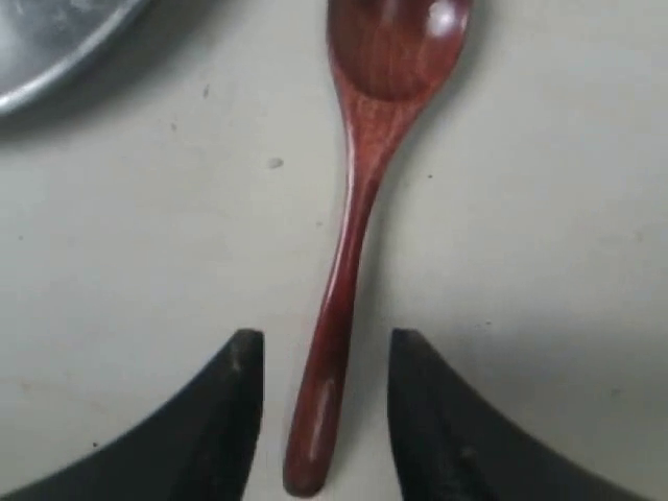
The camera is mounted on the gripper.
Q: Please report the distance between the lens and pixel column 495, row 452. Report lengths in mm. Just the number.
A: 71
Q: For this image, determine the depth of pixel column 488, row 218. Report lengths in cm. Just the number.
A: 16.8
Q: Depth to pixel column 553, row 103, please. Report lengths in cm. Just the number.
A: 16.6
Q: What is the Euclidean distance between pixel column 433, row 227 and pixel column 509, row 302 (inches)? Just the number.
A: 1.5
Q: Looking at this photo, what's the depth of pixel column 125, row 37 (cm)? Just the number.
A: 14.8
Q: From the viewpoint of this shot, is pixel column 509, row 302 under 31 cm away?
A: Yes.
